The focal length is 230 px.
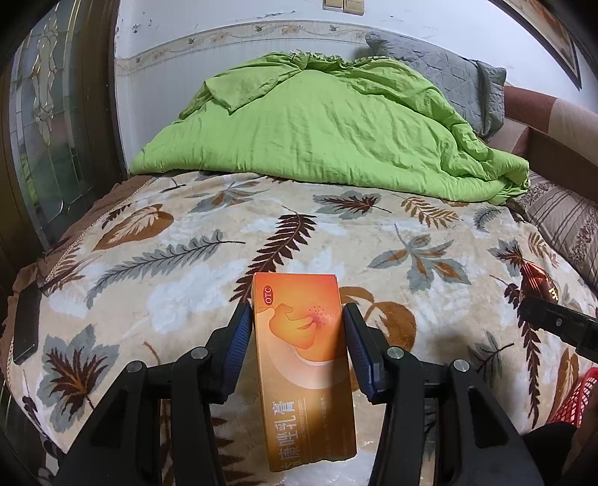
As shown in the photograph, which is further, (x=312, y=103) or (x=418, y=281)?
(x=312, y=103)

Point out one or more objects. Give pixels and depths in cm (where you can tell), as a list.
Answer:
- ointment carton (302,359): 9.6 cm
- mesh basket (572,399)
- phone (25,325)
- rumpled duvet (329,123): 55.0 cm
- quilted pillow (441,71)
- leaf-patterned blanket (224,239): 31.1 cm

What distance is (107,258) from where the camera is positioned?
269 millimetres

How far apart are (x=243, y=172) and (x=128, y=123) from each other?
83.1cm

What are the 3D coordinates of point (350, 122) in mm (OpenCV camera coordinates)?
(146, -349, 553)

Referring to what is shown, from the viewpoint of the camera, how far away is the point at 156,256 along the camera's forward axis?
0.287 meters

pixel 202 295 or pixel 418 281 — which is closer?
pixel 202 295

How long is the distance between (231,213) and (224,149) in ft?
0.843

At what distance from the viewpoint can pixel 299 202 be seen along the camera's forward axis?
1.437ft

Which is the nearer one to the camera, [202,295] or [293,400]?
[293,400]

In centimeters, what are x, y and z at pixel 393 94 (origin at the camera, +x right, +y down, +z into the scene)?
(32.0, -51.8, 59.3)

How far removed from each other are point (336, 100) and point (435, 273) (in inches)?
21.80

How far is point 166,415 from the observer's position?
12.1 cm

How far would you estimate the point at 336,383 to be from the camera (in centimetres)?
9.2

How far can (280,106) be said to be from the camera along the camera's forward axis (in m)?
0.529

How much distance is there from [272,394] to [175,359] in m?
0.132

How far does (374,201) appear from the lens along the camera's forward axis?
46.0 cm

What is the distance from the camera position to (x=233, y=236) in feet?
1.040
